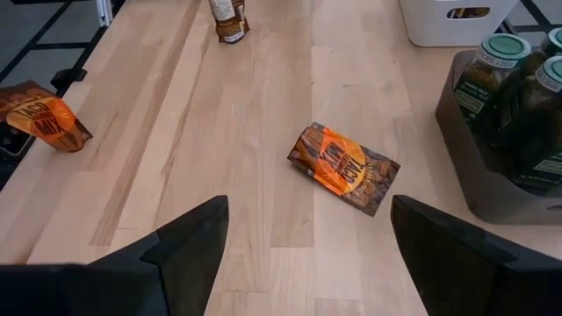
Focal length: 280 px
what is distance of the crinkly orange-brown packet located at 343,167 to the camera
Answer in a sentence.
The crinkly orange-brown packet located at 343,167 appears at a camera distance of 0.341 m.
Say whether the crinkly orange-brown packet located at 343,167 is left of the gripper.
No.
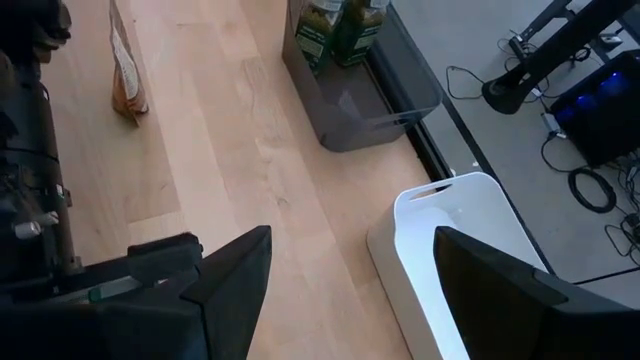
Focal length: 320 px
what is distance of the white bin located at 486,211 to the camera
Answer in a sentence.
The white bin located at 486,211 appears at a camera distance of 0.347 m.
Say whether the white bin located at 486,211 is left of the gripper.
No.
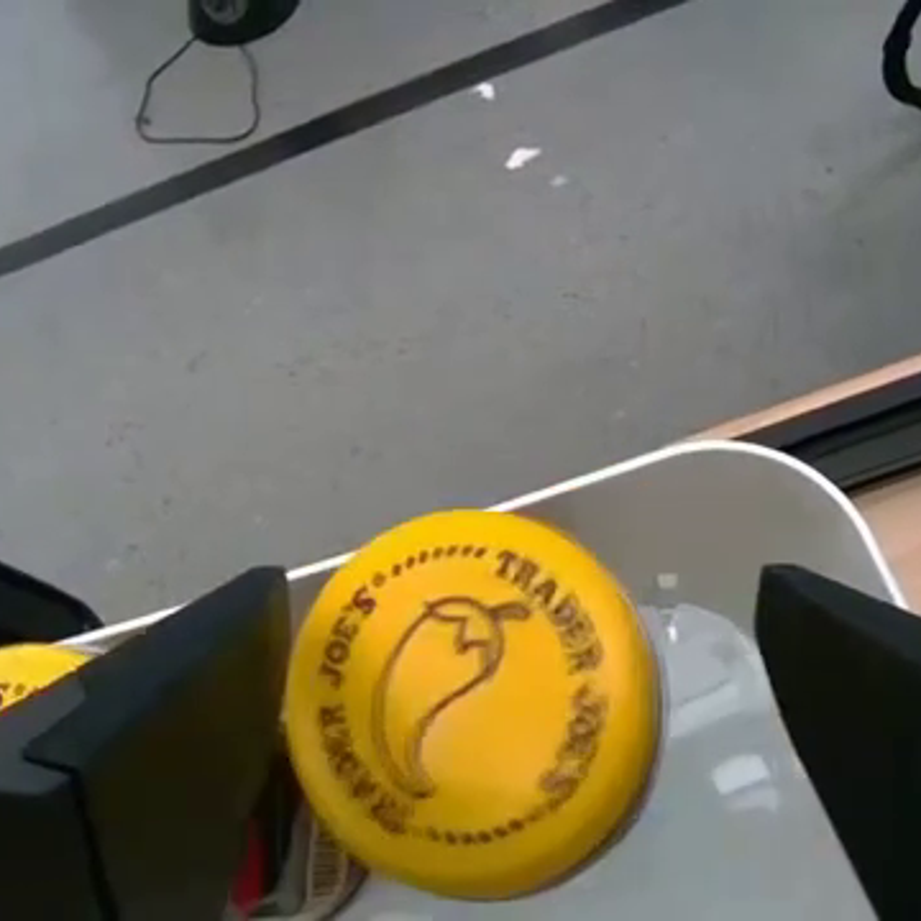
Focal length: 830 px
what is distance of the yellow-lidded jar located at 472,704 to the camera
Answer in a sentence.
The yellow-lidded jar located at 472,704 appears at a camera distance of 0.102 m.
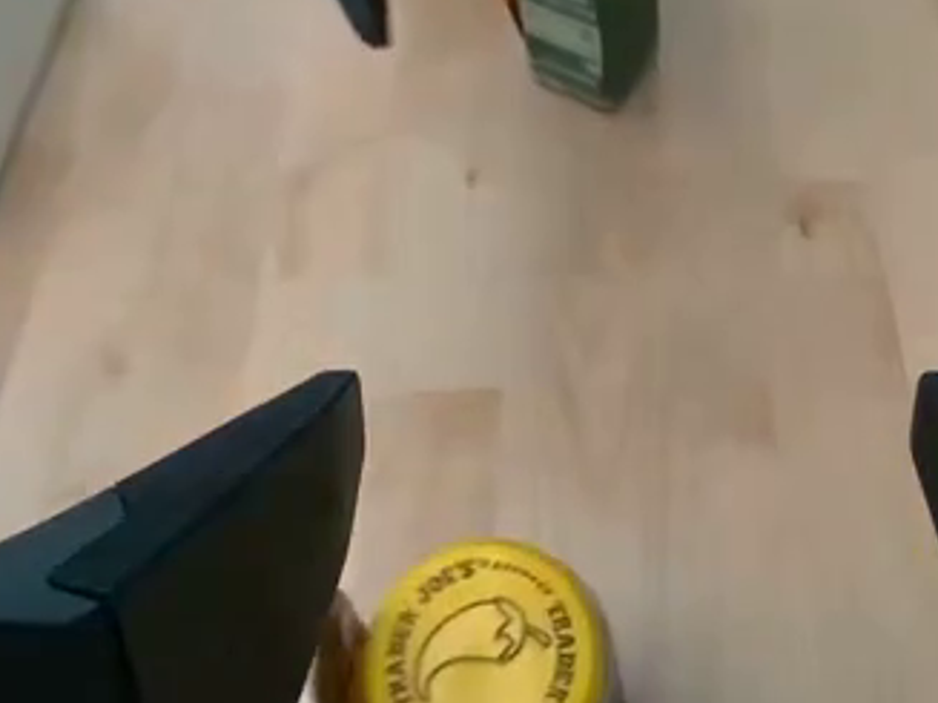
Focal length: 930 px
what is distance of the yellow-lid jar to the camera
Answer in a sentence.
The yellow-lid jar appears at a camera distance of 0.179 m.
